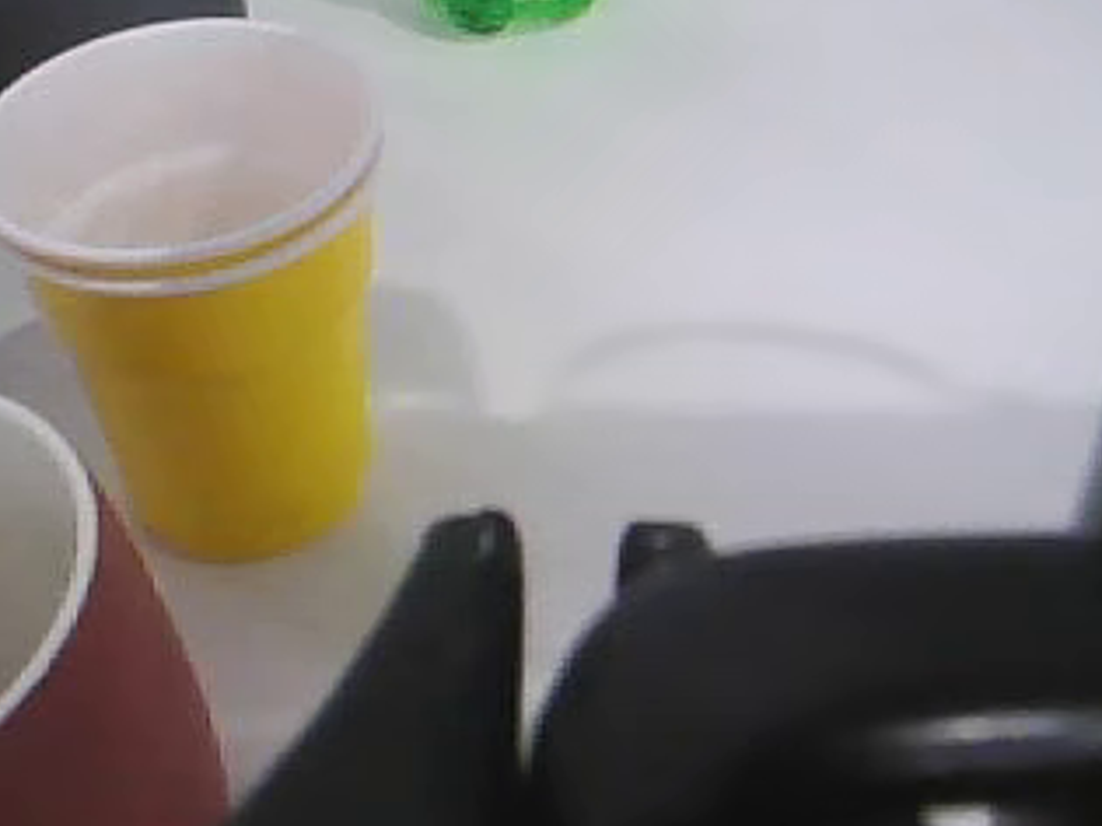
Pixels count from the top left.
To approach the yellow paper cup, should a gripper at the image's centre head right or left in the picture?
=> Left.
A person stands in front of the camera, facing it. Which of their hands, left or right, is nearer to the yellow paper cup?
=> Right.
